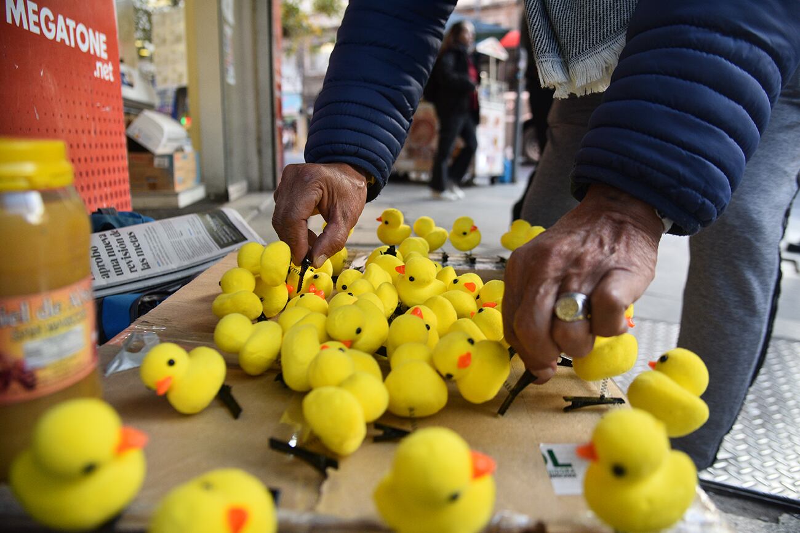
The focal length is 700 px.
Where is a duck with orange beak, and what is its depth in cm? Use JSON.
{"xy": [184, 375], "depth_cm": 37.0}
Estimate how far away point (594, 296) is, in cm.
34.7
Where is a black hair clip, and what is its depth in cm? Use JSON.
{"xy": [306, 455], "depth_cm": 34.3}
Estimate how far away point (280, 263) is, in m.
0.519
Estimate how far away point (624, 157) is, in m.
0.387
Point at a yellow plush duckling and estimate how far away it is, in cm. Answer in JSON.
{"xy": [674, 391], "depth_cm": 35.2}
